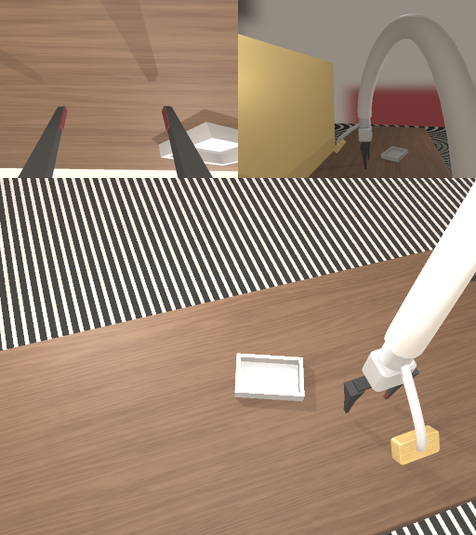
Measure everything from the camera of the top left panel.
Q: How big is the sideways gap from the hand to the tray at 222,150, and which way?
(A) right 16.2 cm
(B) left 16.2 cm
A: (A) right 16.2 cm
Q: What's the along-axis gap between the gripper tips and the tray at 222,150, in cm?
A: 1.4 cm
